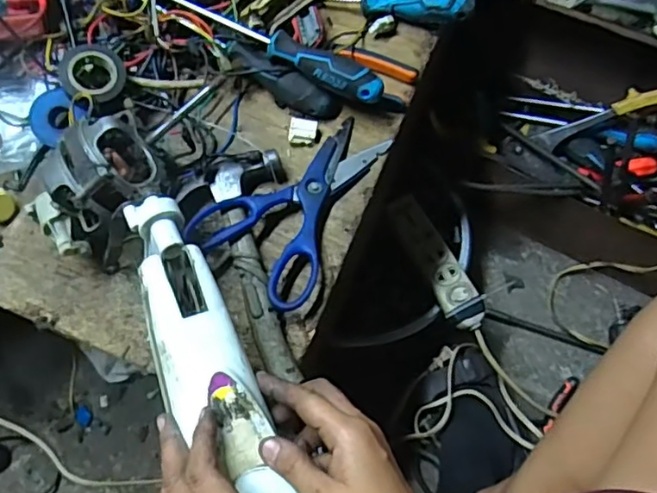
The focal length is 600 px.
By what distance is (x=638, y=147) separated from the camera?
0.794 metres

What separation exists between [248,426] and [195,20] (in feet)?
1.247

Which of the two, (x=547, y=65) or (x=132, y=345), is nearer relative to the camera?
(x=132, y=345)

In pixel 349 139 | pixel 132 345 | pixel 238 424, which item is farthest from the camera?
pixel 349 139

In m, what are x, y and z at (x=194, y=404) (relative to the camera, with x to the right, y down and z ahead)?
(-0.087, 0.102, 0.387)

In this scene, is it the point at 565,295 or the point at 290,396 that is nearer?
the point at 290,396

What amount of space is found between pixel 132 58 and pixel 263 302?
0.937ft

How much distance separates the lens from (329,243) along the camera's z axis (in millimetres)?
517

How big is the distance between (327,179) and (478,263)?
0.386 metres

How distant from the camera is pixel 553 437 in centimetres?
55.4

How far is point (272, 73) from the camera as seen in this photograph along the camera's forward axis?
1.805 feet

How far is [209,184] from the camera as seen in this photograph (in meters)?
0.521

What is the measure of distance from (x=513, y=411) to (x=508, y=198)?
291 mm

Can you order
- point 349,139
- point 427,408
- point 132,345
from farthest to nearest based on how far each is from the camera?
point 427,408 → point 349,139 → point 132,345

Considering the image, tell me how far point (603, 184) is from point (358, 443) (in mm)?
504

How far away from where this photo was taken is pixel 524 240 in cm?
86.3

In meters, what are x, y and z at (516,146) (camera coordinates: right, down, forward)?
(0.256, -0.137, 0.823)

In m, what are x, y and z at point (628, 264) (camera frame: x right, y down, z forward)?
(0.382, 0.021, 0.780)

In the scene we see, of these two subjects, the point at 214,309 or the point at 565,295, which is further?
the point at 565,295

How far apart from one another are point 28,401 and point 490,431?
0.590 m

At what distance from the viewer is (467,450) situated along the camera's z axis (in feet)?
2.284

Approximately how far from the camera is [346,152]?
1.809 ft

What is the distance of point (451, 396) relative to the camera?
714 millimetres
